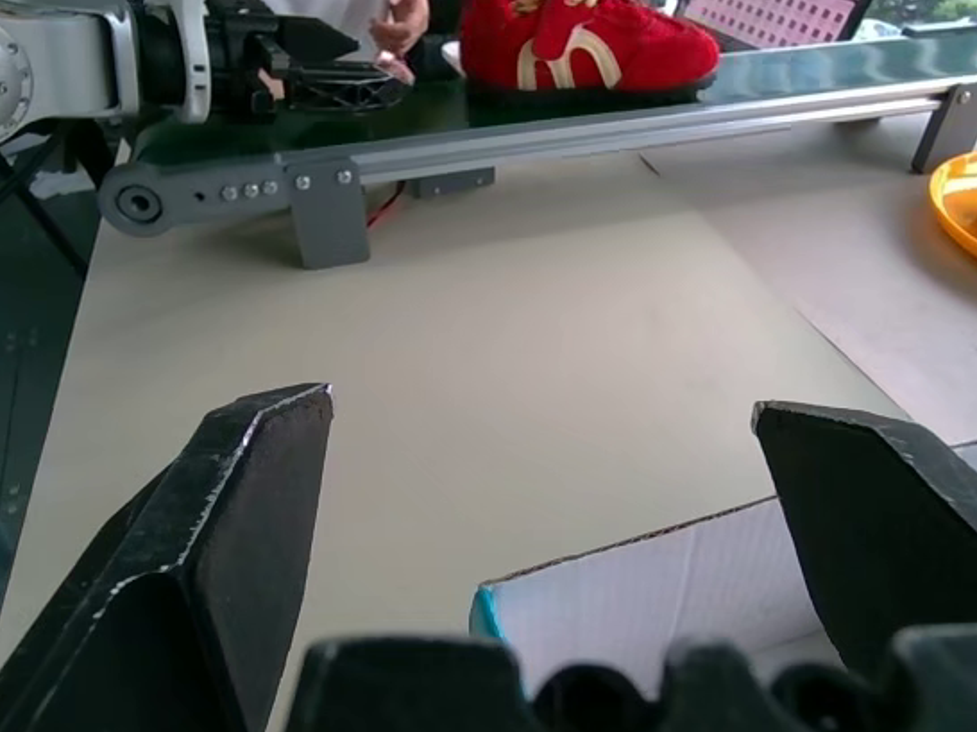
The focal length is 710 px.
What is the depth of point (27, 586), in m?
0.28
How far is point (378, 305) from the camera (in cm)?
41.5
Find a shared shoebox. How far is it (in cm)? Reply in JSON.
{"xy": [713, 577], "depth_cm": 18.9}
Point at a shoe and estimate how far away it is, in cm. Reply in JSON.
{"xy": [559, 40], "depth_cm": 44.4}
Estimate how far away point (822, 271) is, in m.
0.44
